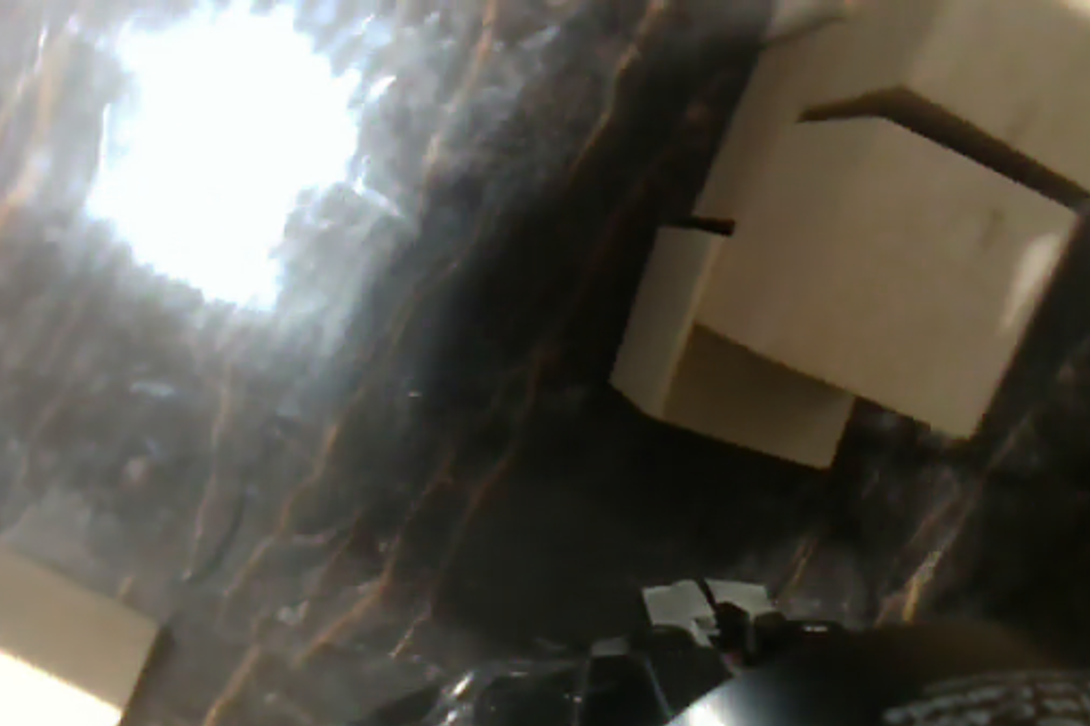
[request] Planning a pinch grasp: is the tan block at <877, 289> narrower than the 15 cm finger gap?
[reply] Yes
